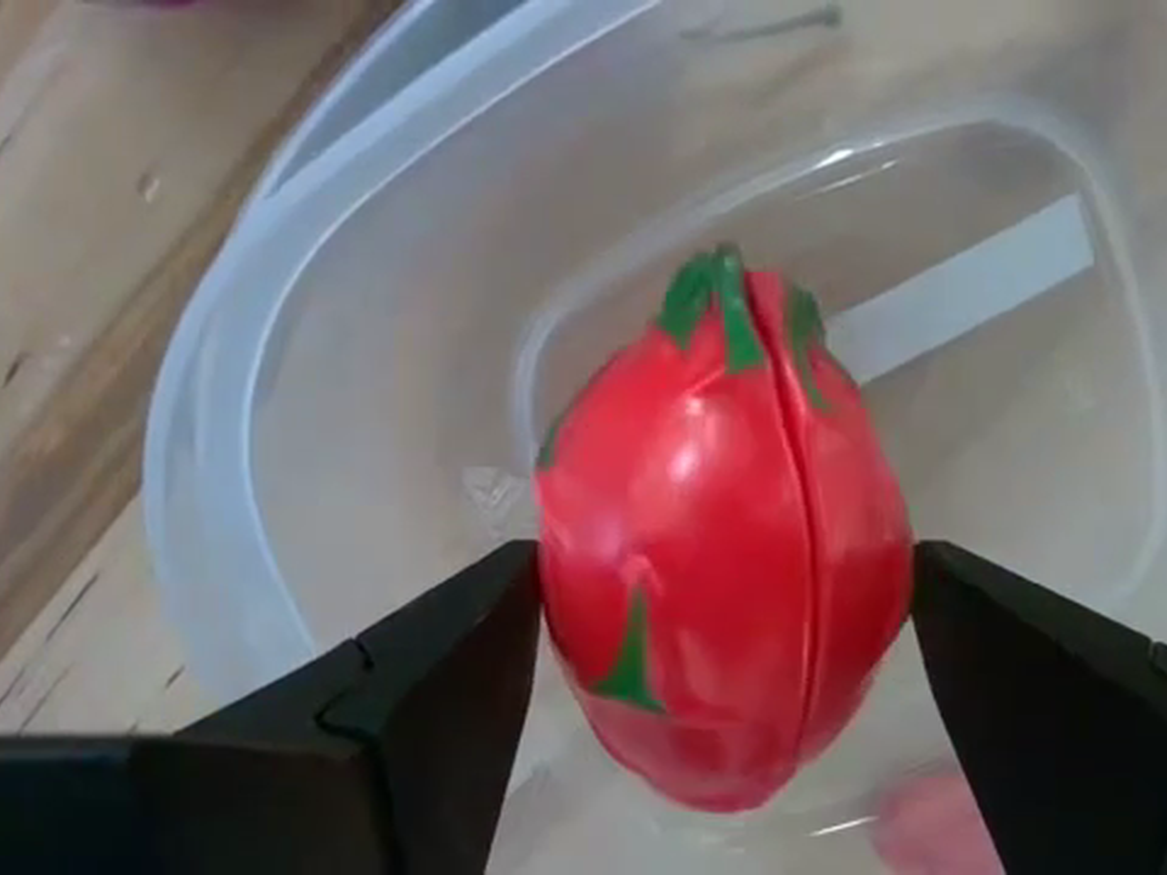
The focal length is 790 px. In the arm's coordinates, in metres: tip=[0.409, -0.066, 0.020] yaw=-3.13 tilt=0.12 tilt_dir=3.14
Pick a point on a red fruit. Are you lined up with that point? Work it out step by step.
Red fruit: at (728, 538)
Spot straight below the gripper: (745, 581)
Error right in the picture ≈ -0.006 m
Error up in the picture ≈ 0.016 m
Picture right, in the arm's axes = (cos(yaw), sin(yaw)) = (cos(-3.13), sin(-3.13)) = (-1.000, -0.012)
Picture up, in the arm's axes = (-sin(yaw), cos(yaw)) = (0.012, -1.000)
Move = error right × picture right + error up × picture up = -0.006 × (-1.000, -0.012) + 0.016 × (0.012, -1.000) = (0.006, -0.016) m
New position = tip + move = (0.409, -0.066) + (0.006, -0.016) = (0.415, -0.082) m
Length of the move = √(0.006² + (-0.016)²) = 0.017 m
Lined up (within 0.02 m)? 0.017 < 0.02, so yes
